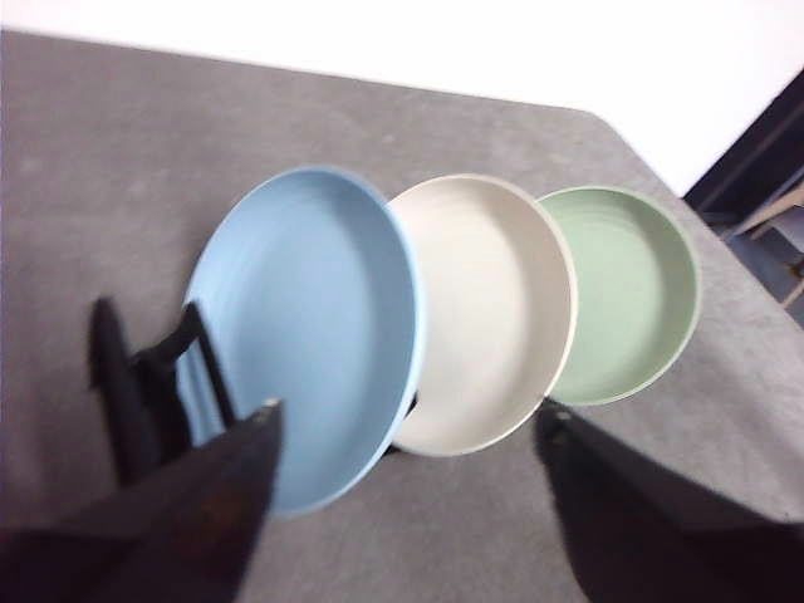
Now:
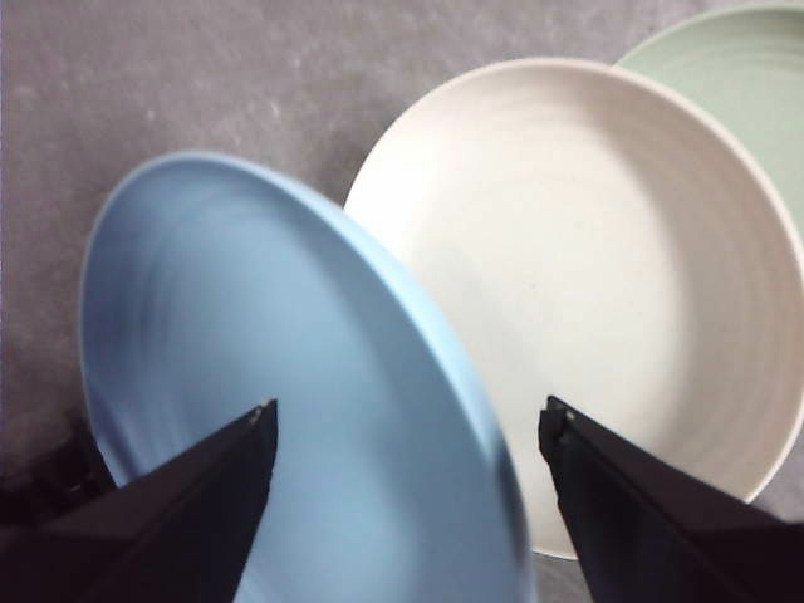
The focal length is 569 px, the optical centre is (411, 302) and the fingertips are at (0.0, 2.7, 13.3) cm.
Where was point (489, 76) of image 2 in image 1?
[452, 181]
